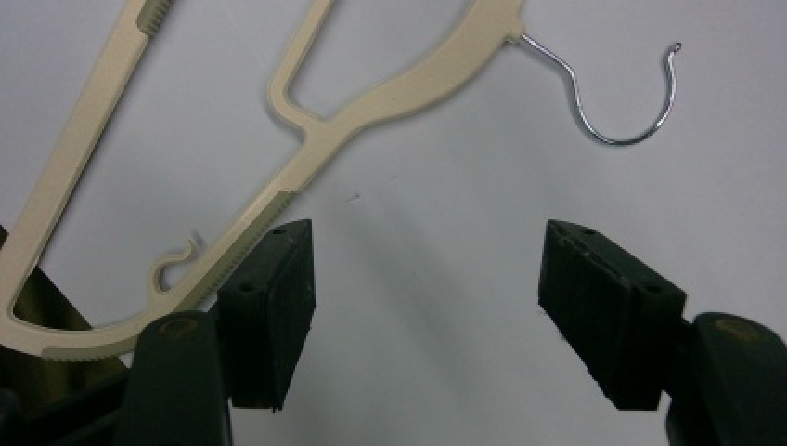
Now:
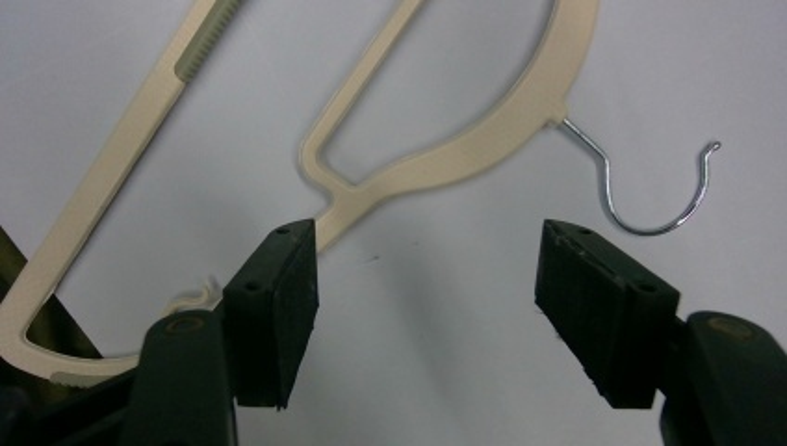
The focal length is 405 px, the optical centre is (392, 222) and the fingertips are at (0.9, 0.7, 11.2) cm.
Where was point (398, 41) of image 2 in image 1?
out of view
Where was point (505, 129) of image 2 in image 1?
[466, 49]
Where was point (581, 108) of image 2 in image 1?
[537, 22]
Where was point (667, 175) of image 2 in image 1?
[634, 82]
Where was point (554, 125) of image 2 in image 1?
[513, 41]
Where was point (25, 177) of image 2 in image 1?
out of view
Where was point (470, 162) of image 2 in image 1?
[437, 85]
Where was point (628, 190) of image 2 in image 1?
[598, 100]
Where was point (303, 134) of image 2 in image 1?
[269, 74]
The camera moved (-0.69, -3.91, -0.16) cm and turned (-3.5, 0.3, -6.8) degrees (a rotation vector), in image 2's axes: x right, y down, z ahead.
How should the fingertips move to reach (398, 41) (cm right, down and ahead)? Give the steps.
In image 1: out of view, so can't triangulate
Depth by eye ~ 15.4 cm
Right of the camera = (x - centre x) * depth / focal length = (398 - 392) * 15.4 / 405 = 0.2 cm
Down from the camera = (y - centre y) * depth / focal length = (41 - 222) * 15.4 / 405 = -6.9 cm
From the fingertips = (right, down, depth) - fingertips = (0.2, -6.9, 15.4) - (0.9, 0.7, 11.2) = (-0.7, -7.6, 4.2) cm
Is that point where the fingertips would close? no
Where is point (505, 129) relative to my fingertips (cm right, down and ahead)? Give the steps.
In image 1: (466, 49)
Lens distortion: small
Without the rotation = (466, 49) rotated by (3.5, -0.3, 6.8) degrees = (488, 29)
Disparity in y = 29 - 129 = -100 px
Pixels from centre = 29 - 222 = -193 px
Depth = (focal length * move down - pixels from centre * move ahead) / disparity = (405 * (-3.91) - (-193) * (-0.16)) / (-100) = (-1583.55 - 30.88) / (-100) = -1614.43 / (-100) = 16.1 cm
Right of the camera = (x - centre x) * depth / focal length = (505 - 392) * 16.1 / 405 = 4.5 cm
Down from the camera = (y - centre y) * depth / focal length = (129 - 222) * 16.1 / 405 = -3.7 cm
From the fingertips = (right, down, depth) - fingertips = (4.5, -3.7, 16.1) - (0.9, 0.7, 11.2) = (3.6, -4.4, 4.9) cm
Is that point where the fingertips would close? no
